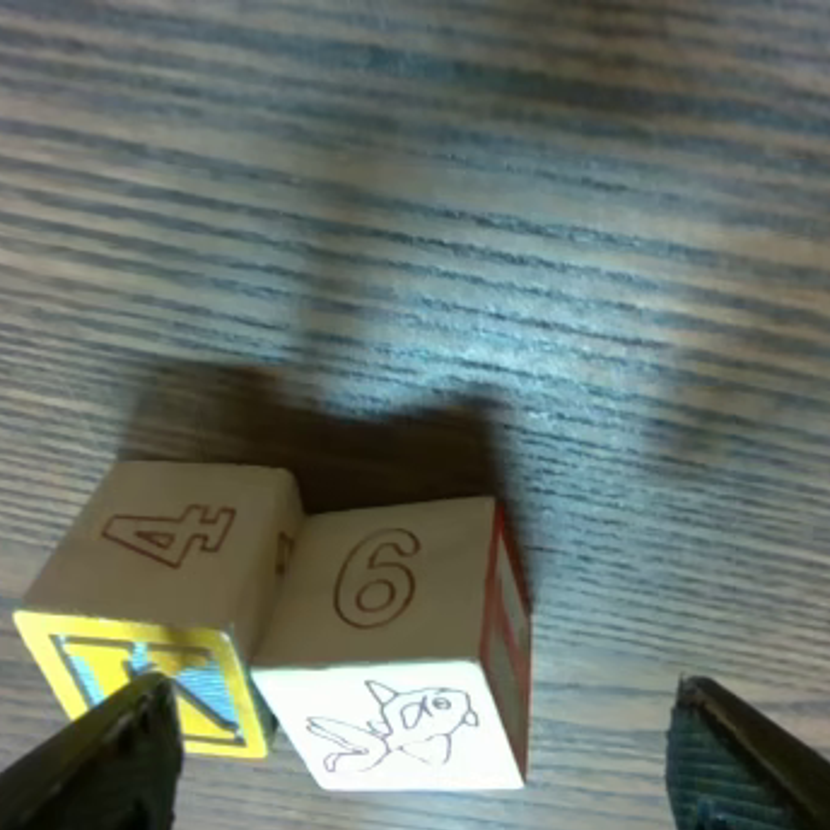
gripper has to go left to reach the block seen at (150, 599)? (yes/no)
yes
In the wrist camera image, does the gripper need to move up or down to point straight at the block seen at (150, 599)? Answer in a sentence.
To line up on the block seen at (150, 599), the camera view shows the gripper should go up.
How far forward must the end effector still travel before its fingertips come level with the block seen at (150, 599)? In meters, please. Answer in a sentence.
The forward offset of the block seen at (150, 599) from the gripper's fingertips along the tool axis is 0.008 metres.
